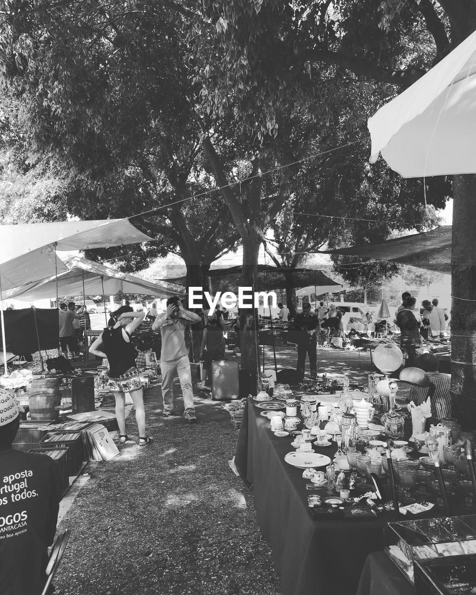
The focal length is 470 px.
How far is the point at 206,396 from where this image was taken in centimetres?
899

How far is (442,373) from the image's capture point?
262 inches

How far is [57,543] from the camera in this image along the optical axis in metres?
2.26

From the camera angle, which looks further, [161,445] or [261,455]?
[161,445]

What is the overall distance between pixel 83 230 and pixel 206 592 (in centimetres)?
480

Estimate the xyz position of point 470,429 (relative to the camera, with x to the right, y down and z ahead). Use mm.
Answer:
(1860, 1057, 3750)

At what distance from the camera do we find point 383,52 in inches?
229

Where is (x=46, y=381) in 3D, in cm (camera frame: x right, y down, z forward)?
(-276, 122, 676)

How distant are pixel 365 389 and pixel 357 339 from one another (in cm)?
812

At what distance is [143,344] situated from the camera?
1454 cm

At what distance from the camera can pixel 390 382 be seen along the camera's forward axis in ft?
12.6

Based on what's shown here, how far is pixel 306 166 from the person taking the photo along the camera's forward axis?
36.1 feet

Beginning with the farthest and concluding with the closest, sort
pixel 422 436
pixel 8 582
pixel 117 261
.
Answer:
pixel 117 261
pixel 422 436
pixel 8 582

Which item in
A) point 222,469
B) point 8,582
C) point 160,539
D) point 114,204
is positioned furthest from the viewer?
point 114,204

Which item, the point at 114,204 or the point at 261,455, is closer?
the point at 261,455

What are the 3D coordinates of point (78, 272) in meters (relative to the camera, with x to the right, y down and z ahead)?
(-4.01, -0.64, 11.80)

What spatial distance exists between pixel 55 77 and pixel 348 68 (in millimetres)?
4565

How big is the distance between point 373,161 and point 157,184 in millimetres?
11985

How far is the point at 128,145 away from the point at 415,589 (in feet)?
28.2

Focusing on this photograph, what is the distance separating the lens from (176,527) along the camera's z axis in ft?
12.5

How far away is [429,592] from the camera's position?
1.43 m

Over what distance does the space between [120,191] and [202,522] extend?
9.91 m

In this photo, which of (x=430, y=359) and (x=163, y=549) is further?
(x=430, y=359)
